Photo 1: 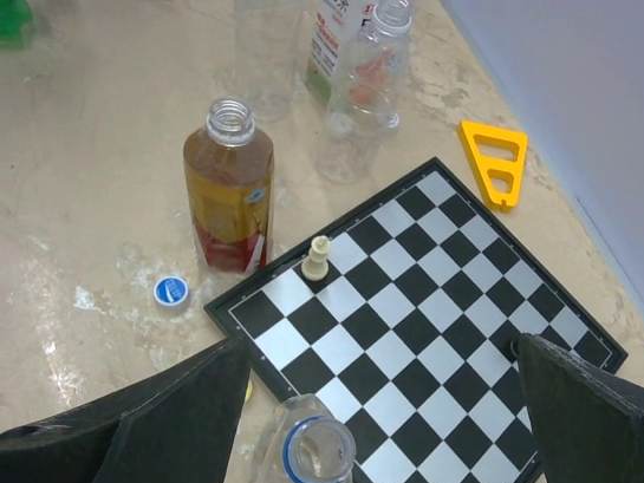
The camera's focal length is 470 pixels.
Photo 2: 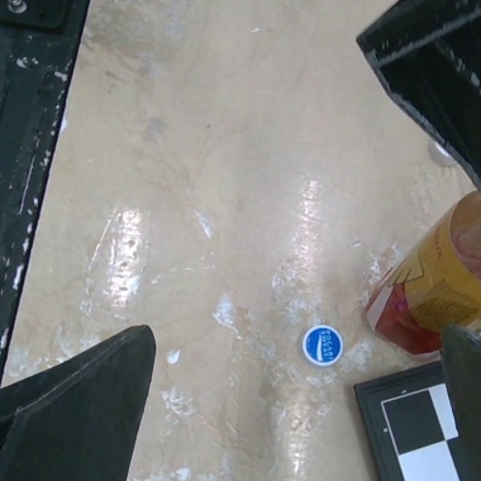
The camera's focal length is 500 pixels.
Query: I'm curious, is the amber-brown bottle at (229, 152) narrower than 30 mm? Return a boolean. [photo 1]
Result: False
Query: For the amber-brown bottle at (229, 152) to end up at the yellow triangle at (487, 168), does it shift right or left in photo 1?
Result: Right.
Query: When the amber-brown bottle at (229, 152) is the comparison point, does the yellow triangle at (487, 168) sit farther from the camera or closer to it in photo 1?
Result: Farther.
